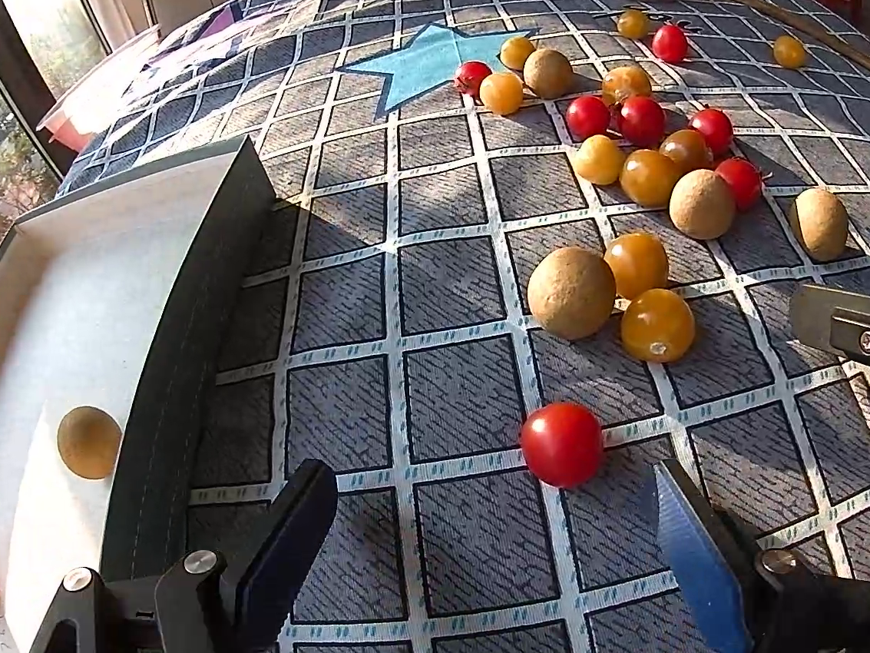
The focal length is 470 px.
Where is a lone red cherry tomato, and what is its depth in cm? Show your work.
Pixel: (560, 443)
Edge pixels: (562, 402), (562, 488)
Span in the image = 488 − 402 = 86 px
Physical span ≈ 2.2 cm
Depth = focal length × physical span / span in the image = 470 × 2.2 / 86 = 12.0 cm
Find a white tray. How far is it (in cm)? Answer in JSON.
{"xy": [209, 290], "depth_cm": 14.5}
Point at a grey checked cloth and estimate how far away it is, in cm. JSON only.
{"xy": [454, 290], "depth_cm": 15.9}
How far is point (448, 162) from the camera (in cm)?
19.7
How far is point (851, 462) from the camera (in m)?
0.112
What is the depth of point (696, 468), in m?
0.120
